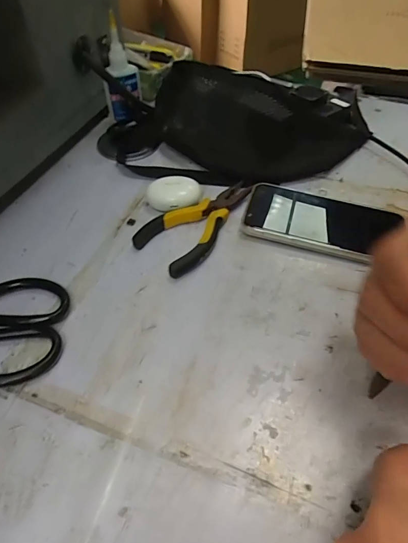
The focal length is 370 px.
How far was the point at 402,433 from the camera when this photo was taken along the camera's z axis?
0.261 meters

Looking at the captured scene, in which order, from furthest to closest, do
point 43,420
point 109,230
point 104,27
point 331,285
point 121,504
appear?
point 104,27, point 109,230, point 331,285, point 43,420, point 121,504

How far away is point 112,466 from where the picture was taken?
0.806 feet

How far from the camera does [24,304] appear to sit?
32.8 cm

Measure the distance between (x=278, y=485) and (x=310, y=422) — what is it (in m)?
0.048

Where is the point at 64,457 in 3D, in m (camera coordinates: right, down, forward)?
(-0.095, 0.126, 0.249)

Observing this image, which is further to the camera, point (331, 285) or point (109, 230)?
point (109, 230)

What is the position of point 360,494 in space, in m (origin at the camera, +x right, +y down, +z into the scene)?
(0.100, 0.143, 0.238)

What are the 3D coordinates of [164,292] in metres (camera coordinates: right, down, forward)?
(-0.036, 0.019, 0.333)

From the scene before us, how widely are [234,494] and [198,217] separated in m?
0.256

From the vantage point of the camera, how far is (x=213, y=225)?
37.5 centimetres

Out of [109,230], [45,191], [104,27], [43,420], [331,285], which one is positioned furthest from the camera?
[104,27]

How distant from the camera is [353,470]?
0.246 metres

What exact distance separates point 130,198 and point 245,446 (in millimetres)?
286

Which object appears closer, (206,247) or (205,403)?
(205,403)

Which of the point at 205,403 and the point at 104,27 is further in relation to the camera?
the point at 104,27

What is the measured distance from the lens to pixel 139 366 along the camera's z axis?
29.2 cm

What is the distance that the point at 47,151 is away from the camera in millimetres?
438

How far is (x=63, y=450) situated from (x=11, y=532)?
0.163 feet

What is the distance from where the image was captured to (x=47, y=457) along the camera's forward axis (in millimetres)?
249

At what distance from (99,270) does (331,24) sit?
863mm

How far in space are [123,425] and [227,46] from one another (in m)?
2.543

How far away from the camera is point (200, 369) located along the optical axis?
11.40 inches
